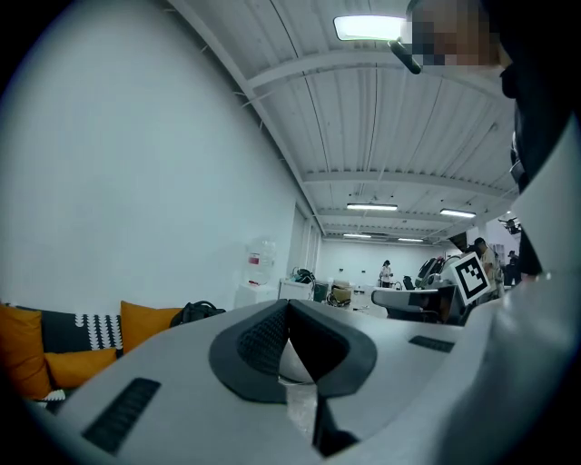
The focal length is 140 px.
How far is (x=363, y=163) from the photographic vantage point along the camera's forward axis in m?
2.07

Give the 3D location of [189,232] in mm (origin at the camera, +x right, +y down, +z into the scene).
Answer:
(-709, -1, 881)

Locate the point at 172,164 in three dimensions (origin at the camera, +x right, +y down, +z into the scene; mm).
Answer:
(-767, -451, 707)

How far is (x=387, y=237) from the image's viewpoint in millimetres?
4434

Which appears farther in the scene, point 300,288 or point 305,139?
point 300,288

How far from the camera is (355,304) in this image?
374.6cm

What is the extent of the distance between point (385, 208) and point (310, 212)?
2126 millimetres

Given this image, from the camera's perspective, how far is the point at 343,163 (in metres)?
2.23

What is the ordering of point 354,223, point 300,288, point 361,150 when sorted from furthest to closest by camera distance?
point 354,223 → point 300,288 → point 361,150

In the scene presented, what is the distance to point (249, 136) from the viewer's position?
1.40 metres

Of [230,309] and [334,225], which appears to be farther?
[334,225]

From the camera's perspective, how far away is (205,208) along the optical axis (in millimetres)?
1003

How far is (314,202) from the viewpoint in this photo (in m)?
4.01

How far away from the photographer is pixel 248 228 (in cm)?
152.2

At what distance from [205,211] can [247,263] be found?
2.098 ft

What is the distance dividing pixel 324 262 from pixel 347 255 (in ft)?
3.17

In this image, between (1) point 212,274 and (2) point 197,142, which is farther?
(1) point 212,274

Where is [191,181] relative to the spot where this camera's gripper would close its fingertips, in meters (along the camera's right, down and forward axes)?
(-0.711, -0.429, 0.750)

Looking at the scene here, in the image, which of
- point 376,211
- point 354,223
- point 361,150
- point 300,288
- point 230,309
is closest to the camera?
point 230,309

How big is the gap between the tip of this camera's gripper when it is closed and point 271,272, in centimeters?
134.0

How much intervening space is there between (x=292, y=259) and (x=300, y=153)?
2372mm

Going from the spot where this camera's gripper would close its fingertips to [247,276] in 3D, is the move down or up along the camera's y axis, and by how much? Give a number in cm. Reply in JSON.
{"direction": "down", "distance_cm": 38.4}

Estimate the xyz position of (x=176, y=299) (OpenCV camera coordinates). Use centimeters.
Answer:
(-77.9, 47.6, 76.2)

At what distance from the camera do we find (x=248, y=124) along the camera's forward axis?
1356 millimetres

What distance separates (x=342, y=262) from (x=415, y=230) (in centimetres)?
301.6

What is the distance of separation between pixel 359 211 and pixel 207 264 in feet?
13.23

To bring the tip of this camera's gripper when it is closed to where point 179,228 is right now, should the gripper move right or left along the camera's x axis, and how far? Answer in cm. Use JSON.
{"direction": "left", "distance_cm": 74.8}
